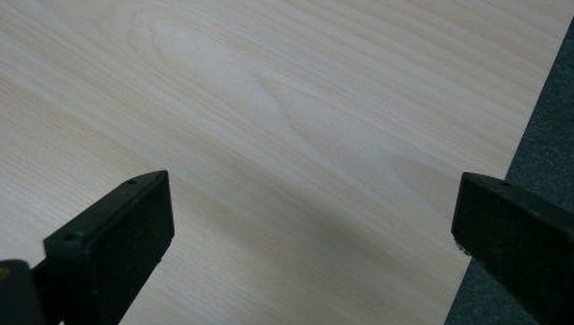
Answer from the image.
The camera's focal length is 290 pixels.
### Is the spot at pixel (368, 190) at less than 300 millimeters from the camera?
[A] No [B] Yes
B

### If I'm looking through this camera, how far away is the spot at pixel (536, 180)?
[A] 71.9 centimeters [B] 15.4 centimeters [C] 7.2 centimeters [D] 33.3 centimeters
A

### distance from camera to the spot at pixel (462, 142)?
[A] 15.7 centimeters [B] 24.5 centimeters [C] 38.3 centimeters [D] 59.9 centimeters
A

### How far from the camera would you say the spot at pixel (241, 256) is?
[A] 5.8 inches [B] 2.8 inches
A

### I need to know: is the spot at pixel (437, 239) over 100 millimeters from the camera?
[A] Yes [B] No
A

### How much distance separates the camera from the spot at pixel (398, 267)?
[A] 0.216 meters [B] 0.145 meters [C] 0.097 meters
B

